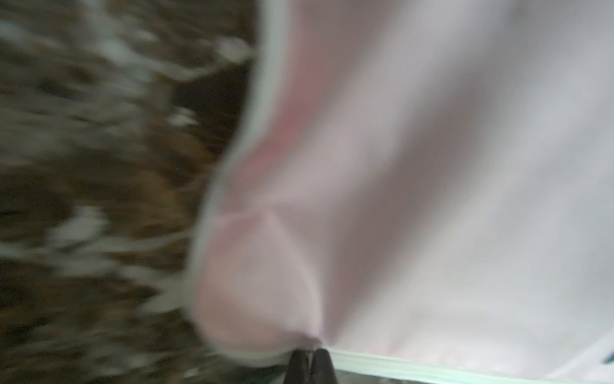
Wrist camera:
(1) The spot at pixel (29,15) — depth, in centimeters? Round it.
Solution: 6 cm
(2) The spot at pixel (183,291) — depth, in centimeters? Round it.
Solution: 8 cm
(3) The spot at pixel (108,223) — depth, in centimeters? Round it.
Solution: 7 cm
